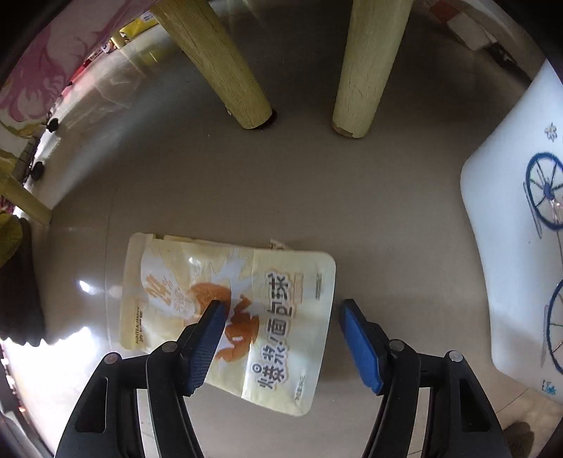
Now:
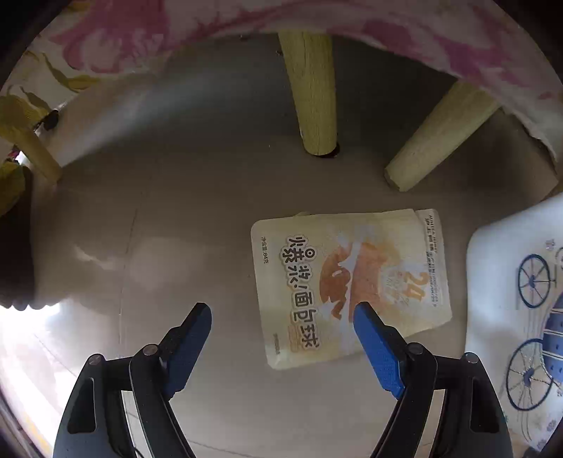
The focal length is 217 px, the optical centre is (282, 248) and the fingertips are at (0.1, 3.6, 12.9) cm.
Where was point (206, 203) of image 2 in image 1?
[160, 214]
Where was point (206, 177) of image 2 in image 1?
[156, 188]
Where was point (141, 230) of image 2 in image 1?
[114, 255]
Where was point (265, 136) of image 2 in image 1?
[203, 128]
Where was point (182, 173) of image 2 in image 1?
[138, 191]
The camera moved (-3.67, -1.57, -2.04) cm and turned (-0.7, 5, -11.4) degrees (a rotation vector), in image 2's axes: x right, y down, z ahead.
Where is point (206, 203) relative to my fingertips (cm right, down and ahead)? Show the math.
Same point in image 1: (160, 214)
Lens distortion: too large to triangulate
Estimated depth ≈ 14.0 cm
Right of the camera ≈ -5.2 cm
Down from the camera ≈ -3.0 cm
From the fingertips = (right, down, depth) - fingertips = (-5.2, -3.0, 14.0) - (0.1, 3.6, 12.9) = (-5.3, -6.6, 1.1) cm
Between the fingers? no
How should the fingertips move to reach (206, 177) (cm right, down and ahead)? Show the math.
Same point in image 1: (156, 188)
Lens distortion: too large to triangulate
Estimated depth ≈ 14.2 cm
Right of the camera ≈ -5.4 cm
Down from the camera ≈ -5.0 cm
From the fingertips = (right, down, depth) - fingertips = (-5.4, -5.0, 14.2) - (0.1, 3.6, 12.9) = (-5.5, -8.6, 1.3) cm
Between the fingers? no
